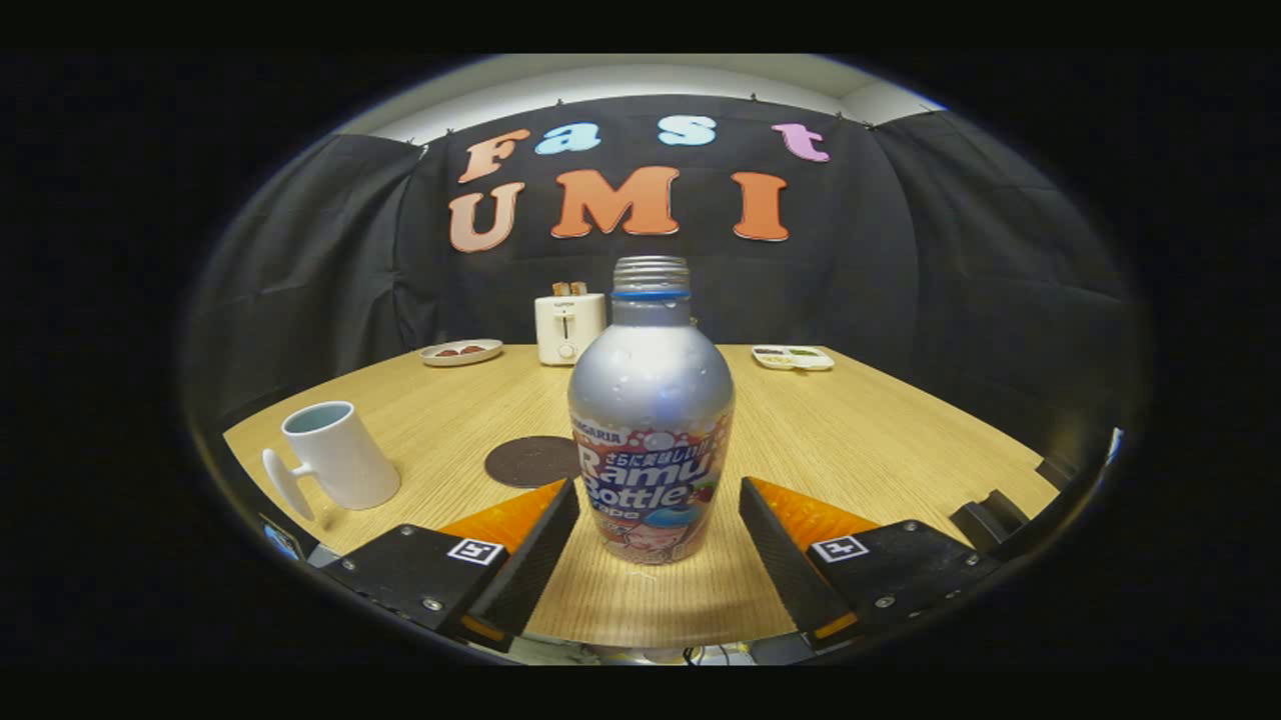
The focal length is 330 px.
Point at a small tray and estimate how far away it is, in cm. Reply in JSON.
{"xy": [776, 356], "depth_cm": 55.7}
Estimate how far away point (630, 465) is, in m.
0.12
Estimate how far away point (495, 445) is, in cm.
28.3
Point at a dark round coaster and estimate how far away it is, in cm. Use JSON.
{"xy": [531, 461], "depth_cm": 25.4}
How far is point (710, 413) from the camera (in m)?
0.11
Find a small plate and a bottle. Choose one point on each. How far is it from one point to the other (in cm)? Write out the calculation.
Small plate: pixel (433, 356), depth ≈ 59.3 cm
Bottle: pixel (652, 383), depth ≈ 10.7 cm
Difference in the image plane ≈ 46.6 cm
Depth difference = 59.3 − 10.7 = 48.6 cm
Straight-line distance = √(difference in the image plane² + depth difference²) = √(46.6² + 48.6²) = 67.3 cm
